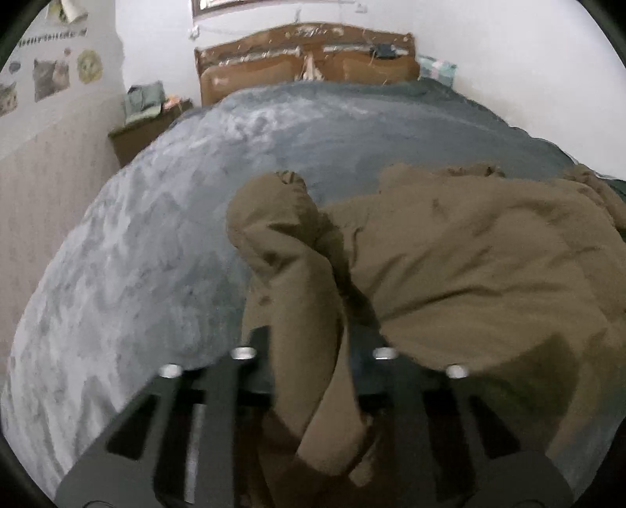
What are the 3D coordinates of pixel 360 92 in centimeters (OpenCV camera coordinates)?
(29.8, -108.9, 131.1)

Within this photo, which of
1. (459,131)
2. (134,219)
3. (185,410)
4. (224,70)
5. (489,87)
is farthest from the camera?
(224,70)

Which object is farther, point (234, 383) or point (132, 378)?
point (132, 378)

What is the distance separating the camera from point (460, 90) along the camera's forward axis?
4.092 feet

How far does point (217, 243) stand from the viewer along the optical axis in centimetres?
30.1

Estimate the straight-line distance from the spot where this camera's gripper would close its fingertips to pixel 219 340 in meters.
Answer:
0.12

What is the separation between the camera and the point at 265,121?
0.83 meters

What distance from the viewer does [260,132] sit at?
0.70m

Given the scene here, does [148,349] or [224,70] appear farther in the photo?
[224,70]

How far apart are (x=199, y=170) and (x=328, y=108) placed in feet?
2.49

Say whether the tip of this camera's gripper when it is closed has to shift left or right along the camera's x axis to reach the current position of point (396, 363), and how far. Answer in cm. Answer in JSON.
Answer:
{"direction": "right", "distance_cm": 2.7}

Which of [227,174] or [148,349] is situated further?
[227,174]

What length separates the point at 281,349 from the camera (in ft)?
0.27

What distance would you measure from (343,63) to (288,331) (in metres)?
2.21

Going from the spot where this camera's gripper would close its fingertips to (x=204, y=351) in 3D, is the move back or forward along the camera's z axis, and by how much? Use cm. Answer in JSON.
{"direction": "forward", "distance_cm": 6.0}

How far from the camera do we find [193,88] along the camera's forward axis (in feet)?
5.00

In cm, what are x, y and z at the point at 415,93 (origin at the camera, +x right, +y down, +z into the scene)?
(71.6, -117.9, 133.8)

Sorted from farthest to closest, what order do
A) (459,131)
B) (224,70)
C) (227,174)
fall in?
(224,70) → (459,131) → (227,174)

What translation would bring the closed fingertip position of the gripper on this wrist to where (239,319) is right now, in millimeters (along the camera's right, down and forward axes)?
(-72, 24, 88)

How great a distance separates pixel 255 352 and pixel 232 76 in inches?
83.93

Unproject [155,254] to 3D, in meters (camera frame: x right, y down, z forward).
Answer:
(-0.223, -0.004, 0.286)

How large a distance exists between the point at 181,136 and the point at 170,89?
139.8cm

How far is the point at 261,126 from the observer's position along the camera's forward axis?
77.7 cm

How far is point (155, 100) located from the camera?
1.39m

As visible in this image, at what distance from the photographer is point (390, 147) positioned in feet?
1.90

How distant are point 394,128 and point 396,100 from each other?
2.211 feet

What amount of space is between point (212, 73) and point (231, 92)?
10.99 inches
